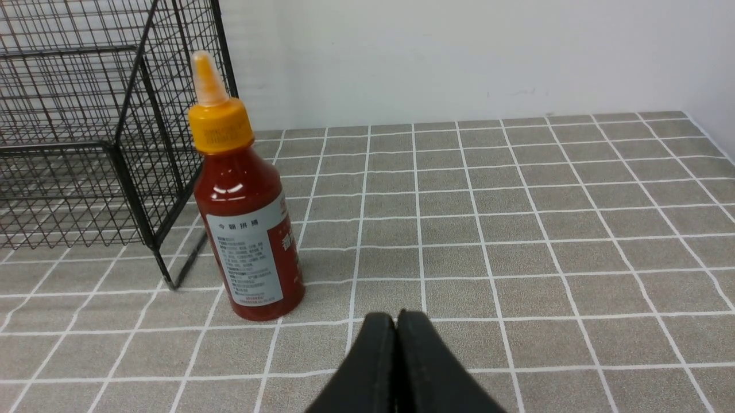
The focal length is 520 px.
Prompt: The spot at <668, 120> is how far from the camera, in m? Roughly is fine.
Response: about 0.55 metres

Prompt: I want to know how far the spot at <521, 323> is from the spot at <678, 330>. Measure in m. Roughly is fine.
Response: about 0.09 metres

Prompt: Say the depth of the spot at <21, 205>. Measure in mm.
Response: about 502 millimetres

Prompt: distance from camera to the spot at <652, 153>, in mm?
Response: about 500 millimetres

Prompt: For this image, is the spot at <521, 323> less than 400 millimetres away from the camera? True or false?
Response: true

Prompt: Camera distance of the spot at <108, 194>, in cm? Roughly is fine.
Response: about 51 centimetres

